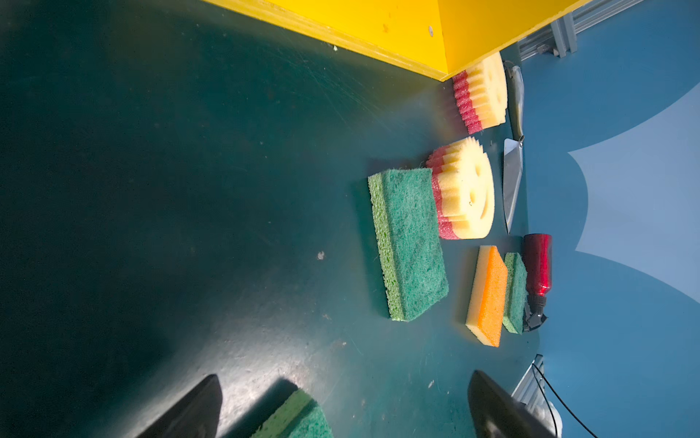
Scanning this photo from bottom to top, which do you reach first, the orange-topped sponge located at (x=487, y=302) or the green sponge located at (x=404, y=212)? the orange-topped sponge
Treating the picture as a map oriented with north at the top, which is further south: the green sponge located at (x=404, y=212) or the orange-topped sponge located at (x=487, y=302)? the orange-topped sponge
